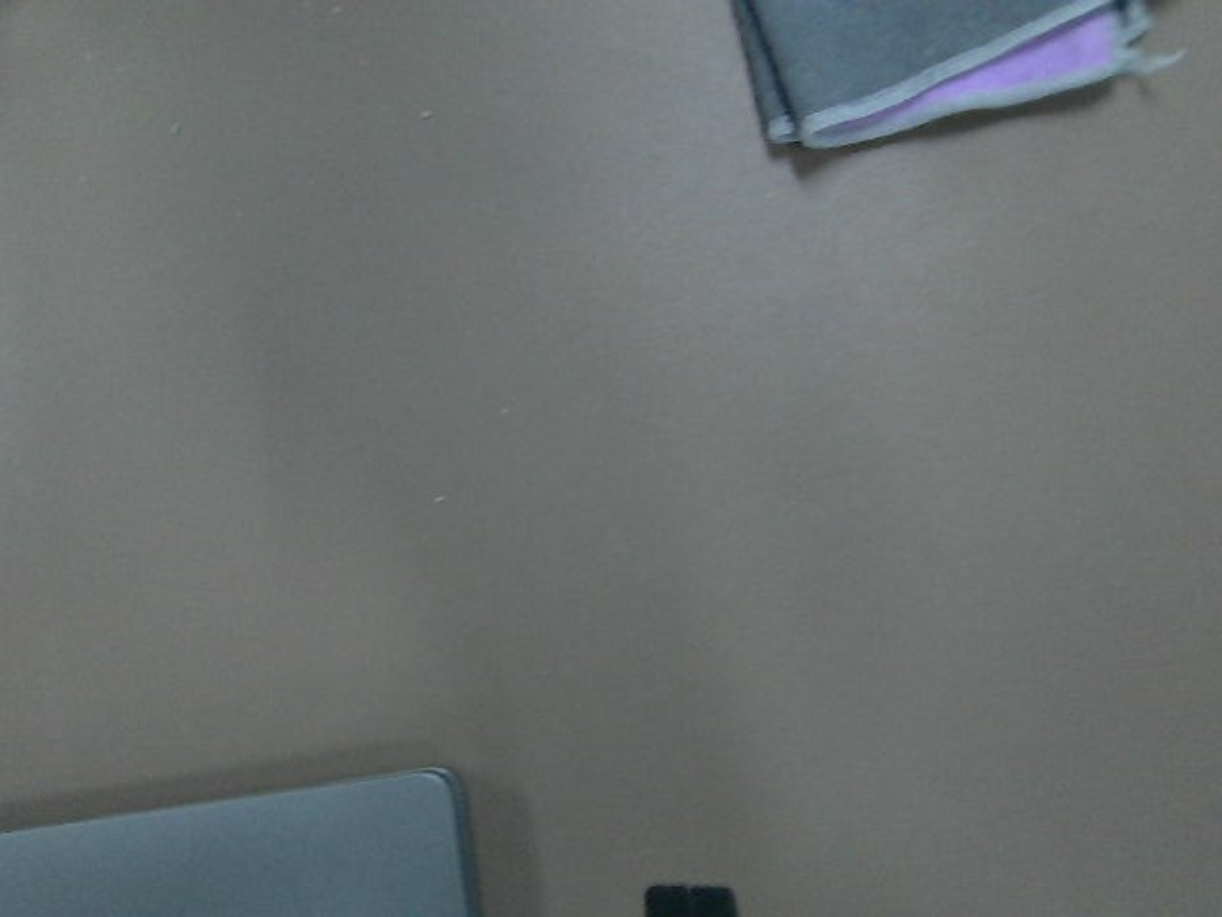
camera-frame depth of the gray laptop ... 28 cm.
